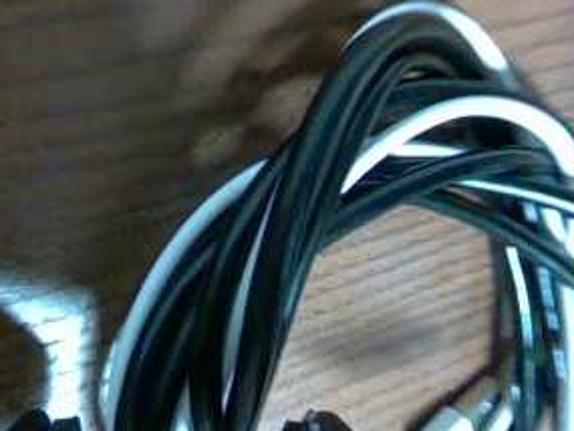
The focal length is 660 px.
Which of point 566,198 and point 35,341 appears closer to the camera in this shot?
point 35,341

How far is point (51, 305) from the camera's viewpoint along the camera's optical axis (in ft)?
0.30

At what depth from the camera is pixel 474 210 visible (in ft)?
0.41

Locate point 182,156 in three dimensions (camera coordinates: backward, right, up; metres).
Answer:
(-0.096, -0.016, 0.009)

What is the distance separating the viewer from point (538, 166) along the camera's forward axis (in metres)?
0.13

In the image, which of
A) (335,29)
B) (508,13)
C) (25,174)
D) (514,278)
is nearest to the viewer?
(25,174)

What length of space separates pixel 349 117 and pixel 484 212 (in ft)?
0.14

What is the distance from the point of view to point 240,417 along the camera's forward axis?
0.318ft

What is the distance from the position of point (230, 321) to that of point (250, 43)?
41 millimetres

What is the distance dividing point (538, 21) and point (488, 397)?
83 mm

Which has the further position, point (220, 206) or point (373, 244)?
point (373, 244)

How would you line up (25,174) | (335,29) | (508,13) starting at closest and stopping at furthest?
(25,174) → (335,29) → (508,13)

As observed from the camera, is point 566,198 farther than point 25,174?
Yes

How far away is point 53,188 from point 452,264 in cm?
8.5

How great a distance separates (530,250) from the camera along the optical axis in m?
0.14

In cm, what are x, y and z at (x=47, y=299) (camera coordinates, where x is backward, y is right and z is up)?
(-9.1, -3.5, -1.2)

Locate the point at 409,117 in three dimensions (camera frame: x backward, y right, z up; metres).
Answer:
(-0.107, 0.019, 0.015)

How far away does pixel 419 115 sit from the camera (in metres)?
0.11

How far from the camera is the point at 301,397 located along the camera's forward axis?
0.13 metres

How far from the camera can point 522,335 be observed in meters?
0.15

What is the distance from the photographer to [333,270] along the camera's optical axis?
12.1 cm

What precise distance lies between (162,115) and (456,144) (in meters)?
0.06
